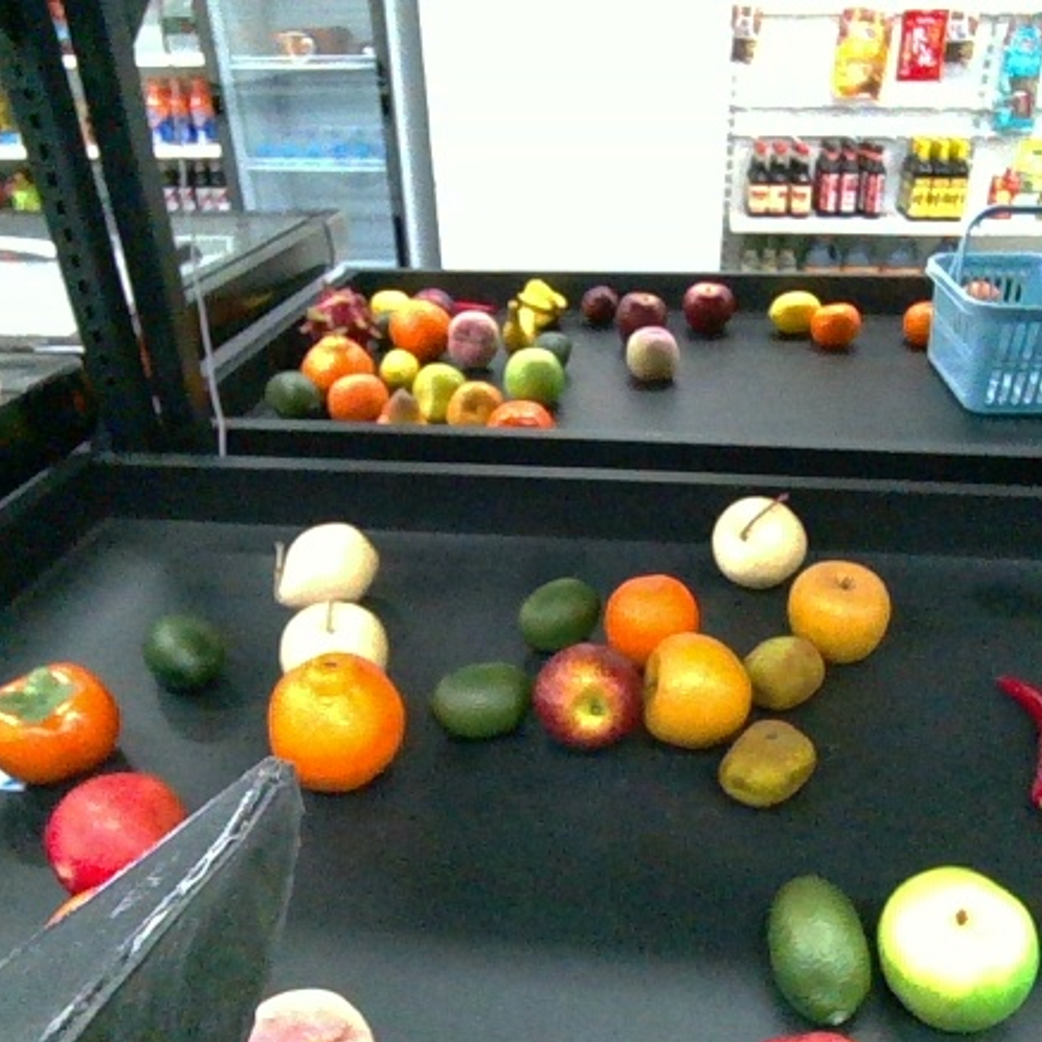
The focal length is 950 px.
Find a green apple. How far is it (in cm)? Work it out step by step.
Position in the image: (957, 947)
Edge pixels: (902, 1005), (1012, 895)
Span in the image = √((1012 − 902)² + (1005 − 895)²) = 156 px
Physical span ≈ 8.7 cm
Depth = focal length × physical span ÷ span in the image = 950 × 8.7 ÷ 156 = 53.0 cm
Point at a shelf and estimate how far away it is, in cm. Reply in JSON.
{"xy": [554, 919], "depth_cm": 59.9}
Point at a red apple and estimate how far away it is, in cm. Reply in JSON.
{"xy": [590, 697], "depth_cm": 71.0}
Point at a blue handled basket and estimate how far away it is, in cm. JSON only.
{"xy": [1021, 323], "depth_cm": 135.4}
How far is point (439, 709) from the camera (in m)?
0.739
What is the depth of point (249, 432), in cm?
113.9
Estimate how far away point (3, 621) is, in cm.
89.7
